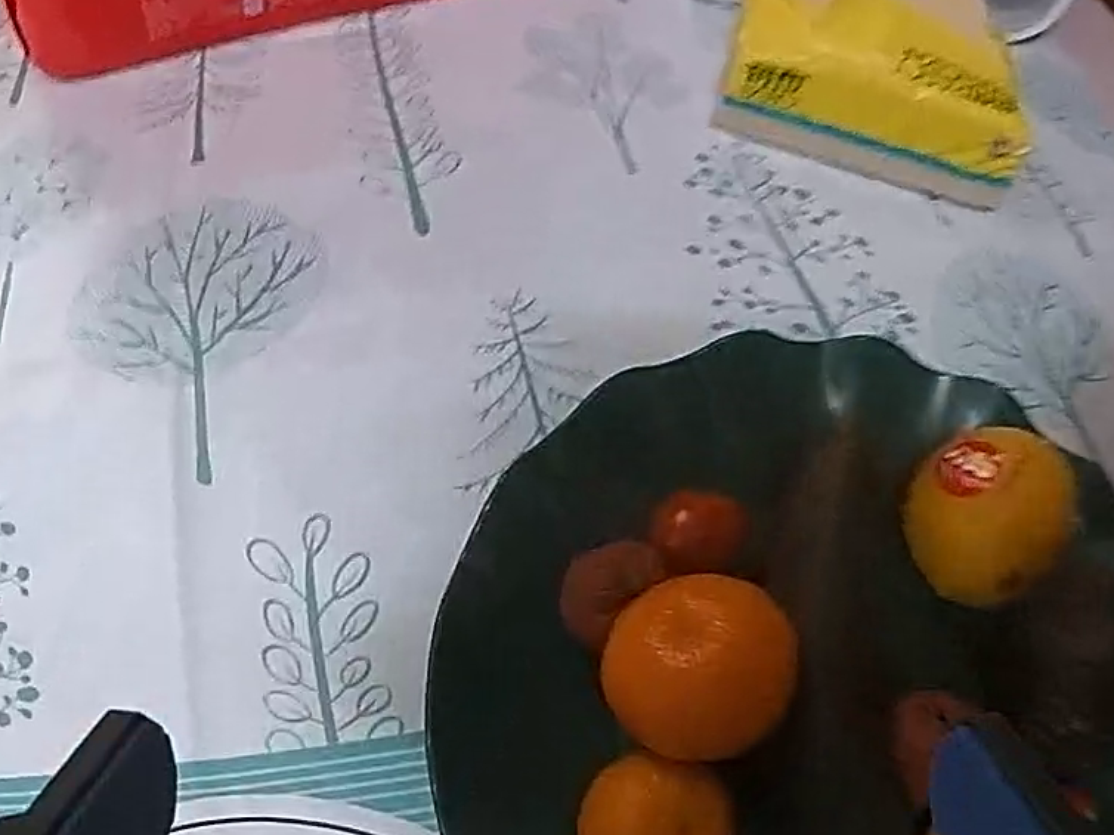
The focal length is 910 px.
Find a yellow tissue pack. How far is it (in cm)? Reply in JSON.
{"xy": [863, 59], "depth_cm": 32.7}
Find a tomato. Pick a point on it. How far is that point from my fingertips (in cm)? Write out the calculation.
Where the fingertips would meet: pixel (541, 701), depth ≈ 13.1 cm
Tomato: pixel (699, 526), depth ≈ 24.4 cm
Ahead = object depth − fingertip depth = 24.4 − 13.1 = 11.3 cm
Right of the fingertips ≈ 4.3 cm
Down from the fingertips ≈ -1.8 cm
Distance = √(ahead² + right² + down²) = √(11.3² + 4.3² + (-1.8)²) = 12.2 cm
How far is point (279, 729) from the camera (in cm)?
23.6
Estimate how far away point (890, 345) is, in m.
0.283
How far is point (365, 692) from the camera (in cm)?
24.4
